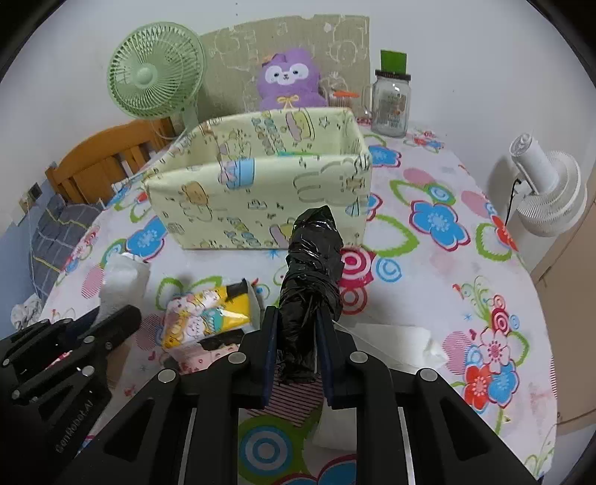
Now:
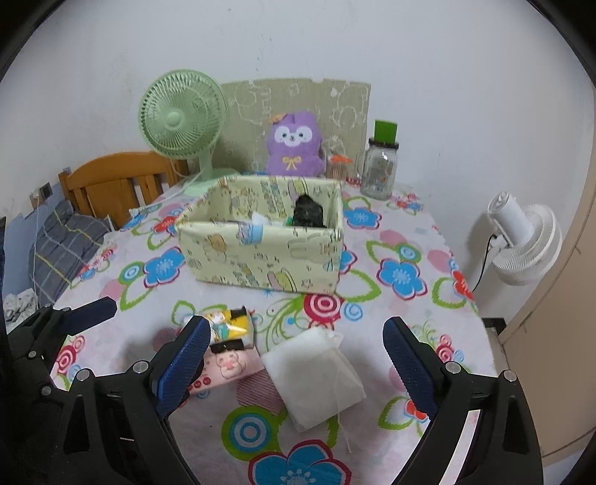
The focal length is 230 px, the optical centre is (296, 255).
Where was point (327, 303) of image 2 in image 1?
[353, 260]
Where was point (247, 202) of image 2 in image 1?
[238, 146]
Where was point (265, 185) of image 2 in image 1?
[257, 122]
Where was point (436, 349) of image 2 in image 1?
[491, 314]
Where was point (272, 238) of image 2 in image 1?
[270, 174]
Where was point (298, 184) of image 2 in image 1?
[299, 116]
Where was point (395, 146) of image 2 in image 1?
[406, 77]
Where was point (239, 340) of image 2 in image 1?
[239, 331]
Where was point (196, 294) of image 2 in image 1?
[184, 267]
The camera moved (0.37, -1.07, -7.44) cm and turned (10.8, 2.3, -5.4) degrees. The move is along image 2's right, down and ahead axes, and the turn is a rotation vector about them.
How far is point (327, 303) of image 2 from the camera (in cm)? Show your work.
In image 1: (353, 260)
Lens distortion: small
Without the rotation = (353, 260) rotated by (-10.8, -2.3, 5.4) degrees = (342, 309)
Parallax in x = 342 - 327 = 15 px
Pixels from centre = 342 - 296 = 46 px
Depth = (focal length · move right - pixels from centre · move ahead) / parallax = (230 · 0.37 - 46 · (-7.44)) / 15 = (85.1 - (-342.24)) / 15 = 427.34 / 15 = 28.5 cm
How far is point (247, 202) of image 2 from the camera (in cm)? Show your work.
In image 1: (238, 146)
Lens distortion: too large to triangulate
Estimated depth ≈ 37.8 cm
